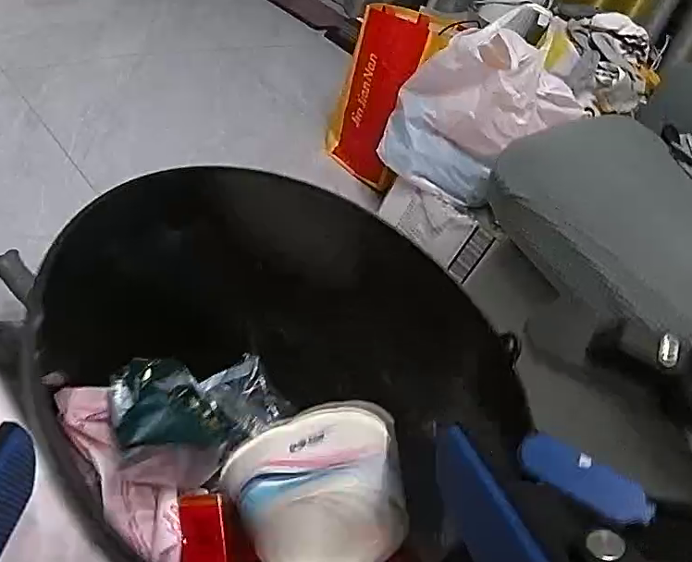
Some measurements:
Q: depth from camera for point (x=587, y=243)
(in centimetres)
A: Point (x=587, y=243) sits about 57.2 centimetres away.
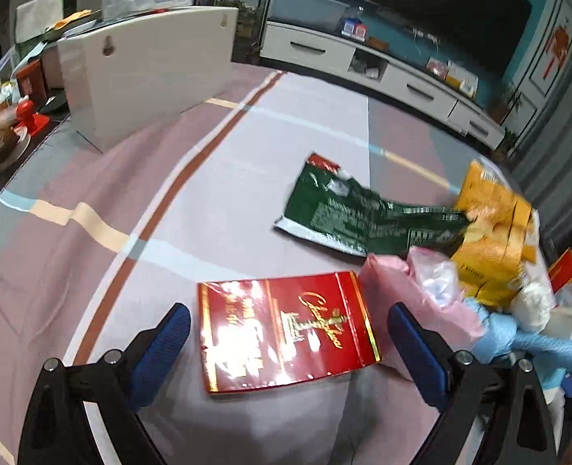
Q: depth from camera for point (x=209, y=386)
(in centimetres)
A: Point (x=209, y=386) sits about 9.0 centimetres away.
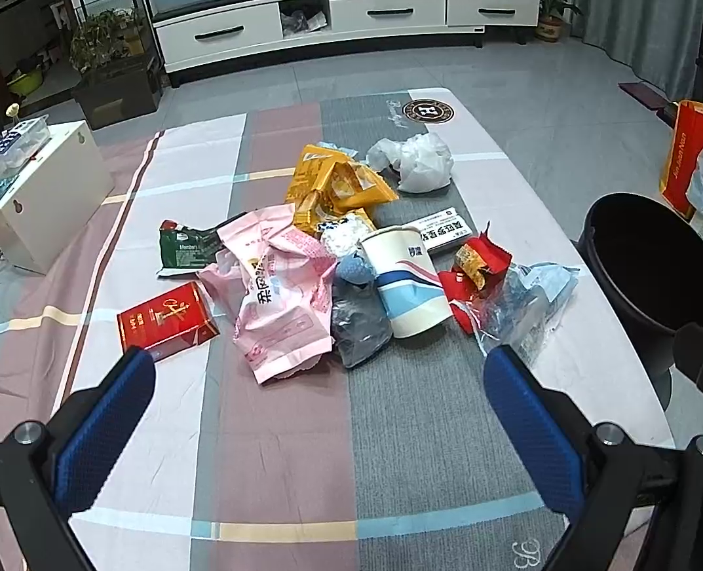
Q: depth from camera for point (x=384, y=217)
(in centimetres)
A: Point (x=384, y=217) sits about 44.2 centimetres away.
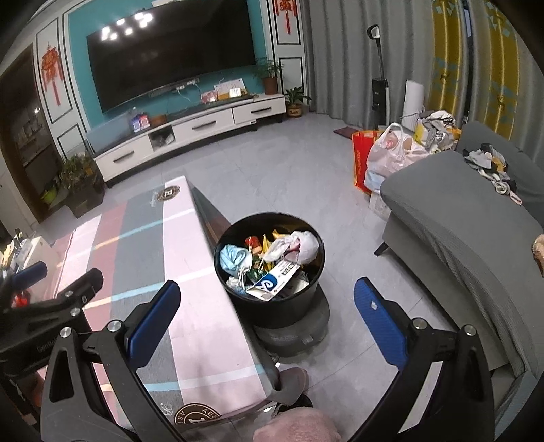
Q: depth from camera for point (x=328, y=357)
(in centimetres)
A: Point (x=328, y=357) sits about 57.6 centimetres away.
